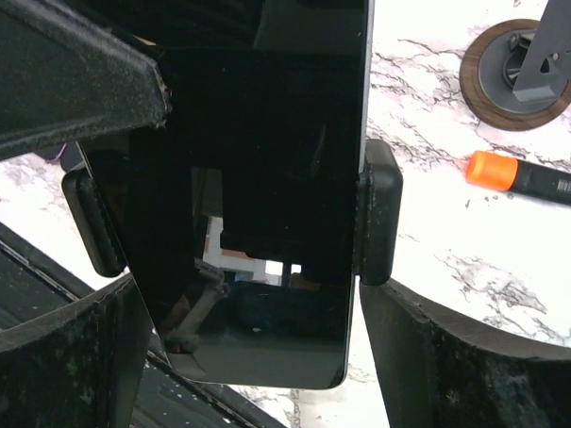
[request] To place a caption next to the brown disc inside the gap between the brown disc and the gripper, should it sit to the right or left of the brown disc?
A: left B: right
[reply] A: left
[request] Would you disagree or agree with calling it a mistake to say the brown disc is left of the gripper from the camera's view?
A: disagree B: agree
[reply] B: agree
